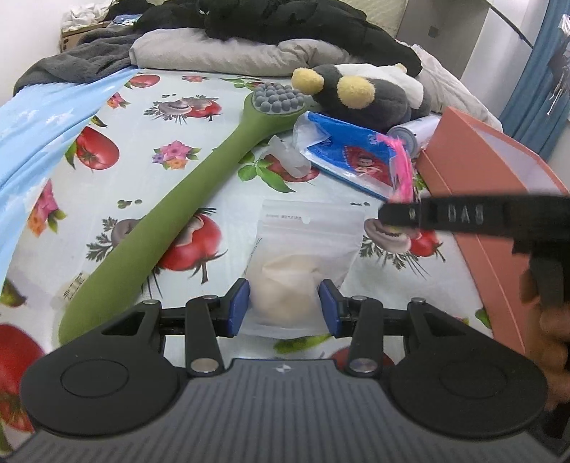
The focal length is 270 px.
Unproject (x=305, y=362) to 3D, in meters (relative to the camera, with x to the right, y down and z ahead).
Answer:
(0.005, 0.033, 0.061)

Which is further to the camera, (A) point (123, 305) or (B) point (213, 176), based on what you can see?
(B) point (213, 176)

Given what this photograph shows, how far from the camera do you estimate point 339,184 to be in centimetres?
32.2

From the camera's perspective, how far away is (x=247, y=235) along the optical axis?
0.24 m

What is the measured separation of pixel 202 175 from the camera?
0.25 metres

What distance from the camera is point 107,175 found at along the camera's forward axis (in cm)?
24.5

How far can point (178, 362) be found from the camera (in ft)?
0.51

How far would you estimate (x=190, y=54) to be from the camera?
1.570ft

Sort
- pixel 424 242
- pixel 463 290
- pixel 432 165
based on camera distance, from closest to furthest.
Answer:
pixel 463 290 → pixel 424 242 → pixel 432 165

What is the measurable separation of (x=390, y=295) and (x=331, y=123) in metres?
0.21

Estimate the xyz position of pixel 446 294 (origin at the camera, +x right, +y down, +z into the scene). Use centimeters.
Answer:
(16.7, 6.7, 23.8)

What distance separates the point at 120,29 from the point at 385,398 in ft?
3.61

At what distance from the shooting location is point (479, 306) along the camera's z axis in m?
0.23

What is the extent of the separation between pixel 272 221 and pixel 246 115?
0.780 ft

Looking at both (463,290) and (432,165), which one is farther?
(432,165)

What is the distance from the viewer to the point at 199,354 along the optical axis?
63 millimetres

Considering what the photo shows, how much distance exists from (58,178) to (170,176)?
0.13 m

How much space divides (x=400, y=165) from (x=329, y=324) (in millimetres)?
144

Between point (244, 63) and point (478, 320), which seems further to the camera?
point (244, 63)

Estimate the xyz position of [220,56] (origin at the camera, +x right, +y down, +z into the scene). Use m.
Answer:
(-0.143, -0.383, 0.489)

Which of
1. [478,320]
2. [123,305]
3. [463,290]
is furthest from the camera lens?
[463,290]

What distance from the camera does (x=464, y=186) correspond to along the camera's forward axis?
290 mm

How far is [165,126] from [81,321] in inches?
11.37
